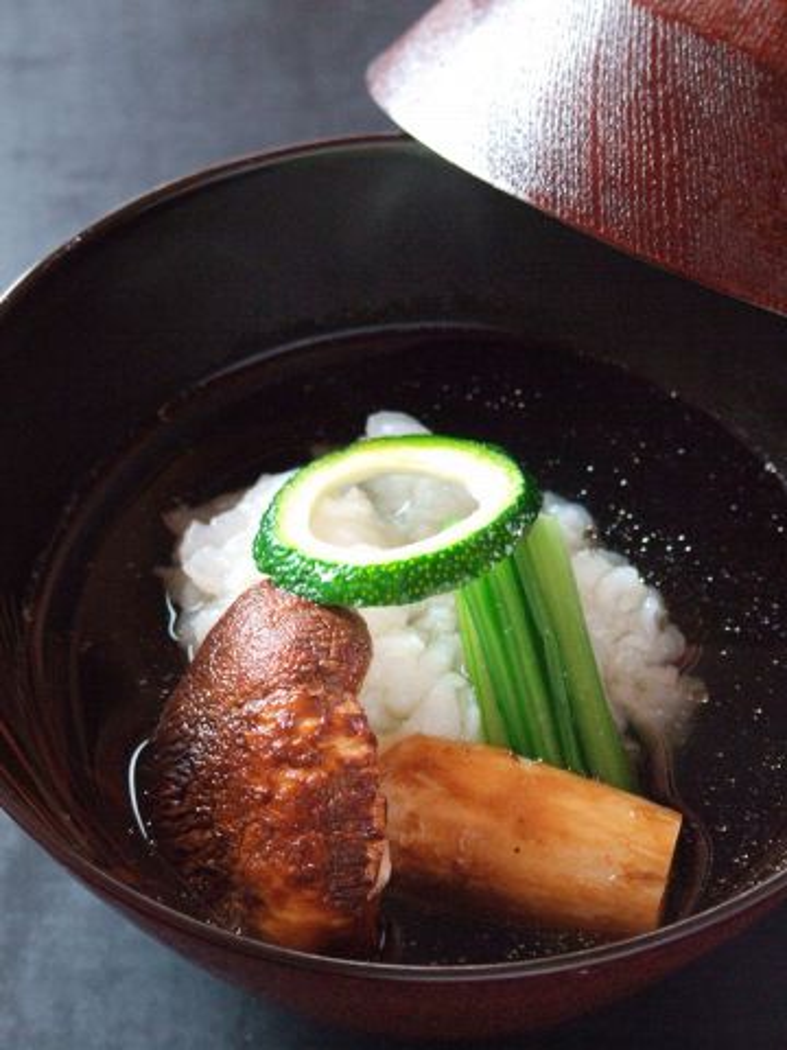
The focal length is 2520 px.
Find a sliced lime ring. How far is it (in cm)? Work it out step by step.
Location: (403, 561)
Edge pixels: (254, 554), (538, 491)
Size in the image = √((538 − 254)² + (554 − 491)²) = 291 px
Physical size ≈ 3.6 cm
Distance = focal length × physical size / size in the image = 2520 × 3.6 / 291 = 31.2 cm
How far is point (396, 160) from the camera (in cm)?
36.7
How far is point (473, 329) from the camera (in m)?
0.381
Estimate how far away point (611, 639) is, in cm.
33.5
